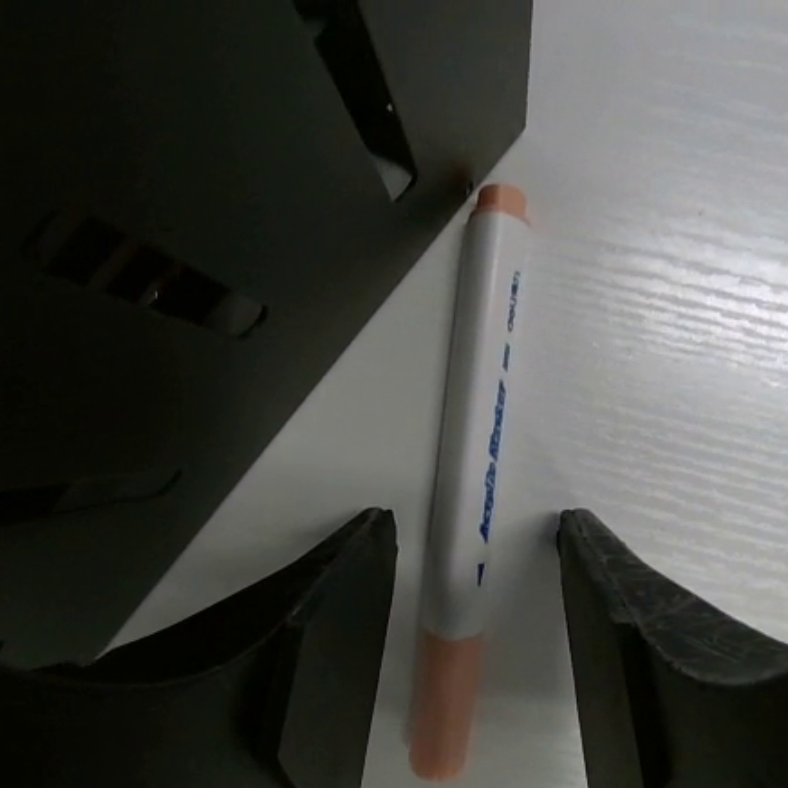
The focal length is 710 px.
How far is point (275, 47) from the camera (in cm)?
6.2
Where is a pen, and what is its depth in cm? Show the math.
Pixel: (456, 582)
Edge pixels: (433, 779), (504, 185)
Span in the image = √((504 - 433)² + (779 - 185)²) = 598 px
Real span ≈ 12.6 cm
Depth = focal length · real span / span in the image = 710 · 12.6 / 598 = 15.0 cm
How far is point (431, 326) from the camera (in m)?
0.152
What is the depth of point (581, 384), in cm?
15.1
